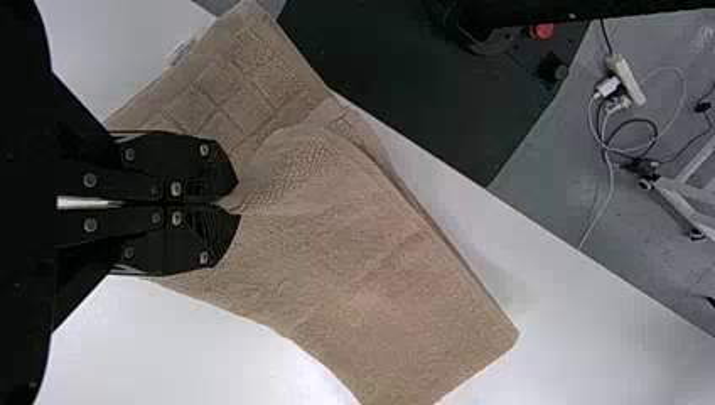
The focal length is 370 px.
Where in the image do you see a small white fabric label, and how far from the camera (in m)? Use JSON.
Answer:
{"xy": [179, 51], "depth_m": 0.254}

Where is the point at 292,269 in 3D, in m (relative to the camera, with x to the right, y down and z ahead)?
(-0.059, 0.057, 0.307)

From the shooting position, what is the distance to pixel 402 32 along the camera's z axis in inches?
28.25

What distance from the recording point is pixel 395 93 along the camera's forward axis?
2.483 feet

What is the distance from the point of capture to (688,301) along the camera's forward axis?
170.9 cm

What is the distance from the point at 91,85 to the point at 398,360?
1.157ft

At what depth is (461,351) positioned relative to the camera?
37.8 centimetres

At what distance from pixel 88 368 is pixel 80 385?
0.022 meters

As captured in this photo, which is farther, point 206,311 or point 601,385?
point 601,385

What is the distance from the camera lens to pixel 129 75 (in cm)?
25.4

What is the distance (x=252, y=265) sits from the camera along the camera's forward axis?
0.297 metres

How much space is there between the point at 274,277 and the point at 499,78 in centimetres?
69.8

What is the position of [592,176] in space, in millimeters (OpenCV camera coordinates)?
(853, -91, 1349)

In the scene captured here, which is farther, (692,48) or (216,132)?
(692,48)

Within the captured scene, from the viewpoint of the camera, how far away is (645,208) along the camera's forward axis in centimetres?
145.5

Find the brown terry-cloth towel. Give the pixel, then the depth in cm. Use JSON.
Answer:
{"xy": [371, 270], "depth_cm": 32.4}

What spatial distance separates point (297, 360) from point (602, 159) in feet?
4.529

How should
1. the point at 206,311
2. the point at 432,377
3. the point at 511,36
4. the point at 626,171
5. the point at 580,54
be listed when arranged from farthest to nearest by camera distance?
the point at 626,171, the point at 580,54, the point at 511,36, the point at 432,377, the point at 206,311

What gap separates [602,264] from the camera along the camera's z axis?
1.520 meters
